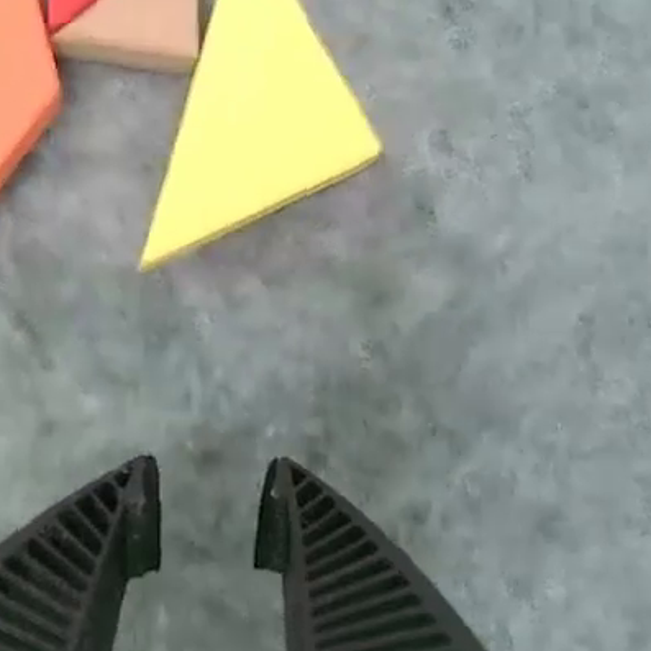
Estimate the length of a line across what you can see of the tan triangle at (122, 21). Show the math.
Physical span ≈ 2.9 cm
Opposite edges: (74, 21), (197, 21)
Span in the image = 197 - 74 = 123 px
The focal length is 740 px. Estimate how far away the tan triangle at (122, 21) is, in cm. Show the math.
Distance = focal length * physical span / span in the image = 740 * 2.9 / 123 = 17.4 cm
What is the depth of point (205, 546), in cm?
16.0
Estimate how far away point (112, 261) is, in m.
0.167
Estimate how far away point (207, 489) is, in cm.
16.2
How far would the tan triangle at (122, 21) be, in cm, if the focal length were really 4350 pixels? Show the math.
Distance = focal length * physical span / span in the image = 4350 * 2.9 / 123 = 102.6 cm
